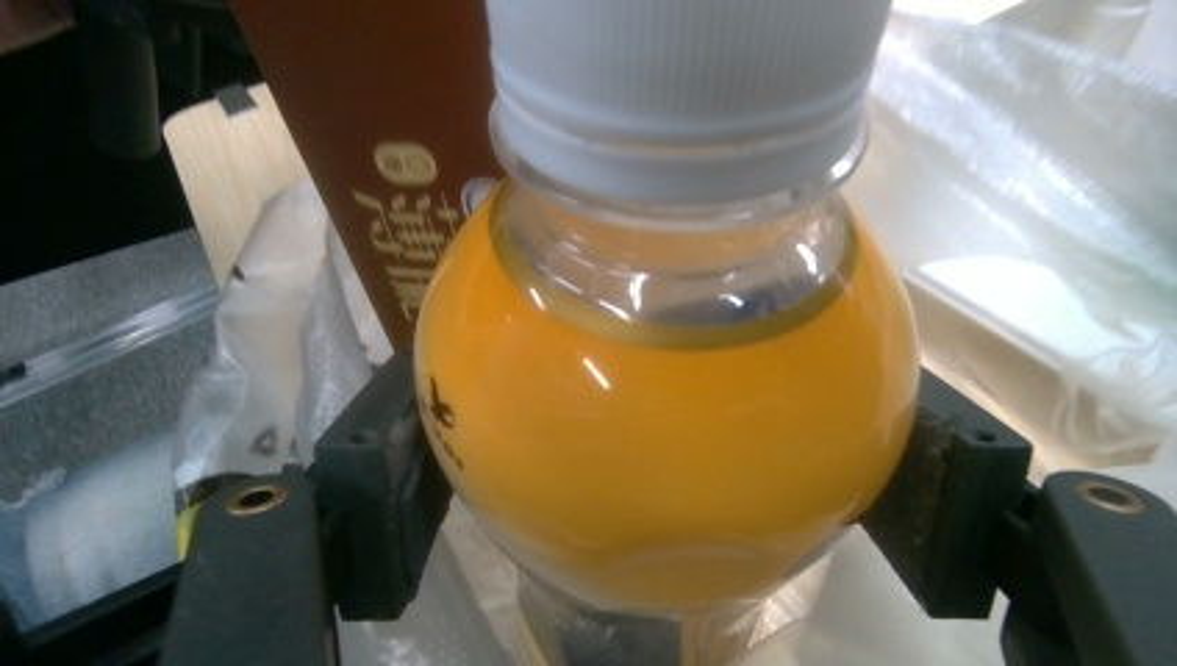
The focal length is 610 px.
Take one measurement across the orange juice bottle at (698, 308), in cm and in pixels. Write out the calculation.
Physical size ~ 5.8 cm
Opposite edges: (426, 308), (906, 308)
Size in the image = 906 - 426 = 480 px
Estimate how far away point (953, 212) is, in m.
0.169
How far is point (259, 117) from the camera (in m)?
0.415
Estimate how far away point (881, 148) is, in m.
0.180
